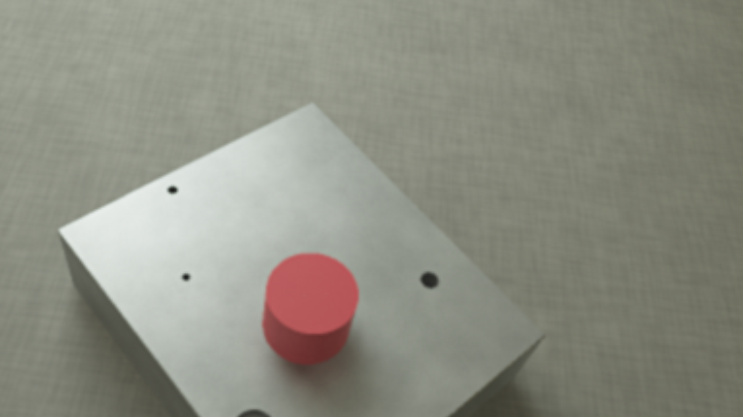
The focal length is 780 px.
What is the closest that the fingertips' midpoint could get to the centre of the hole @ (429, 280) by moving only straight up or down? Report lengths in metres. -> 0.196 m
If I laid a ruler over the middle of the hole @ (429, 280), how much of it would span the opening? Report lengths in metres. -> 0.011 m
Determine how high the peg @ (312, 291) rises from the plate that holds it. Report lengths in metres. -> 0.034 m
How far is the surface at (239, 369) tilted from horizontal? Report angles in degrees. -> 0°
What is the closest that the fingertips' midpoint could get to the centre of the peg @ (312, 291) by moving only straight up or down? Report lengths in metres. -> 0.150 m
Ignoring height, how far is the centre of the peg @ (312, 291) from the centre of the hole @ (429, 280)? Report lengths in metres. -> 0.076 m
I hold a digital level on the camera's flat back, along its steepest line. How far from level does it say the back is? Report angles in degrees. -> 37°
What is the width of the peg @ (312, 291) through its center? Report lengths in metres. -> 0.046 m
